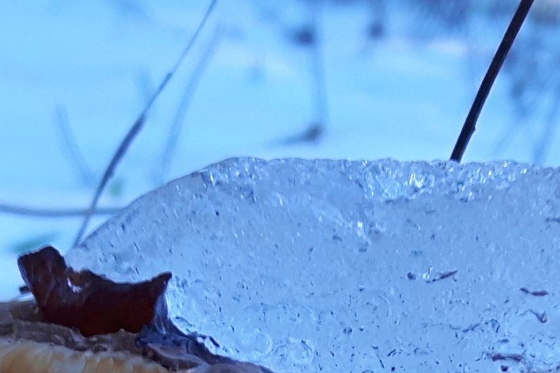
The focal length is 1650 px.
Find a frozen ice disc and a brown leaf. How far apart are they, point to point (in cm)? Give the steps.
Frozen ice disc: at (414, 273), depth ≈ 14.3 cm
Brown leaf: at (90, 296), depth ≈ 14.2 cm
Difference across the image ≈ 2.8 cm
Depth difference = 14.3 - 14.2 = 0.1 cm
Total distance = √(difference across the image² + depth difference²) = √(2.8² + 0.1²) = 2.8 cm
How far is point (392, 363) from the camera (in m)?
0.142
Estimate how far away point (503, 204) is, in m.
0.146
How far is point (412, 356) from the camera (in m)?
0.142
